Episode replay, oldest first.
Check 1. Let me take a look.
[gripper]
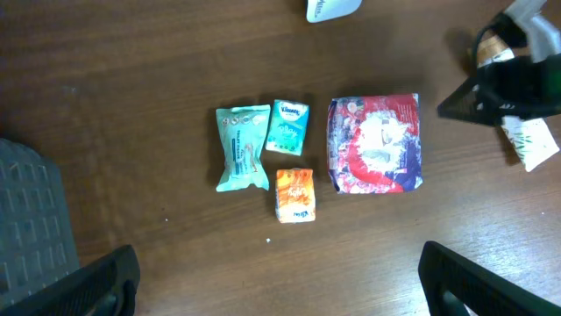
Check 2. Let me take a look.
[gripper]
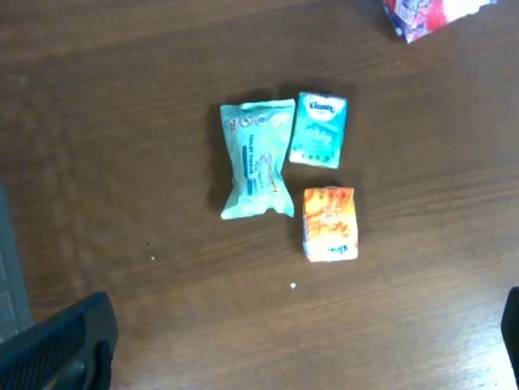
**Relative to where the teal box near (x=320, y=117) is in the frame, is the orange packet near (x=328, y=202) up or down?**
down

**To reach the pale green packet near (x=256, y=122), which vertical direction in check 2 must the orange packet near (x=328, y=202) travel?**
up

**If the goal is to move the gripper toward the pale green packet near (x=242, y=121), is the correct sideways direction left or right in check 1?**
left

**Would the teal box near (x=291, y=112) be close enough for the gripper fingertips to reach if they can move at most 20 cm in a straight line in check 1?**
no

